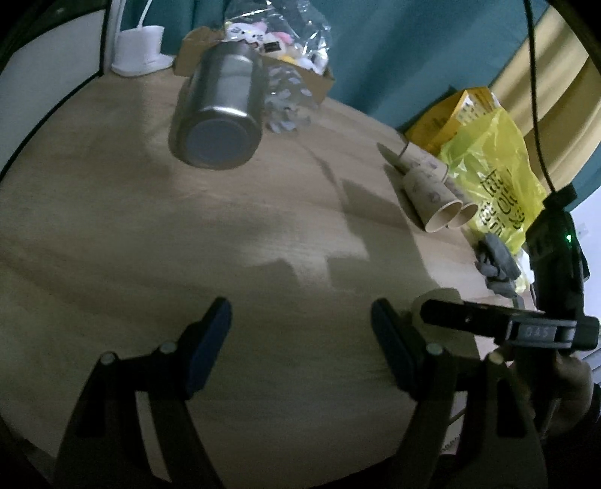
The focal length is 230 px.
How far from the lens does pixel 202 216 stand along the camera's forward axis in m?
0.169

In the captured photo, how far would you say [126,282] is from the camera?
11.9 centimetres

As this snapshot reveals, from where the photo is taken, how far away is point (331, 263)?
20.0cm

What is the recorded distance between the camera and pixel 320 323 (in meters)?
0.167

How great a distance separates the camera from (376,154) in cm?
36.7

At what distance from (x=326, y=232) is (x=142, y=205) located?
0.164 metres

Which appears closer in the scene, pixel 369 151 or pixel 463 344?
pixel 463 344

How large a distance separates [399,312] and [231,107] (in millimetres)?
233

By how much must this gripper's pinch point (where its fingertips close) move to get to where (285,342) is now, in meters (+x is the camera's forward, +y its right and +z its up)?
(0.017, -0.009, -0.033)

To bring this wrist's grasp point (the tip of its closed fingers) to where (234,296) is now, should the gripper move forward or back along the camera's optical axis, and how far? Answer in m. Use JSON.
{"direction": "forward", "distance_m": 0.019}

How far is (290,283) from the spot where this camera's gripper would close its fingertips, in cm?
4.4

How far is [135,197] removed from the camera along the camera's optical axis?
14.9 cm

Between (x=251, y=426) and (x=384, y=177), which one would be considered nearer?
(x=251, y=426)

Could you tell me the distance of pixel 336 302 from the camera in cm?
18.2

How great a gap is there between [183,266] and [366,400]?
171mm

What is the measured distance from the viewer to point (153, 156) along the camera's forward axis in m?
0.174

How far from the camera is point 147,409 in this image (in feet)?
0.283

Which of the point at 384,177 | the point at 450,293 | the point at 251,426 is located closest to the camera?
the point at 251,426

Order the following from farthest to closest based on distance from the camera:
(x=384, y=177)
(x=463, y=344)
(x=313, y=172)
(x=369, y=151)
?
(x=369, y=151), (x=384, y=177), (x=313, y=172), (x=463, y=344)

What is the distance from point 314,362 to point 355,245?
0.121 m

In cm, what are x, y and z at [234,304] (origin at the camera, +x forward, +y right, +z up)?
(14.7, -4.4, -4.0)

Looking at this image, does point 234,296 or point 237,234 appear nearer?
point 234,296

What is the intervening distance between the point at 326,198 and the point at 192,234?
14.3cm

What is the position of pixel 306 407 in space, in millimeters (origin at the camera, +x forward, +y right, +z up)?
(128, 5, -111)

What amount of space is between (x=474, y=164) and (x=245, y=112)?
46.8 centimetres

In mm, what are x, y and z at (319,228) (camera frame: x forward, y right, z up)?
(215, 18, 14)

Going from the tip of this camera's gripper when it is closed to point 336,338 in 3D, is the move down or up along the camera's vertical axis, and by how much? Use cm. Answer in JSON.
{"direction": "down", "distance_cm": 3.8}
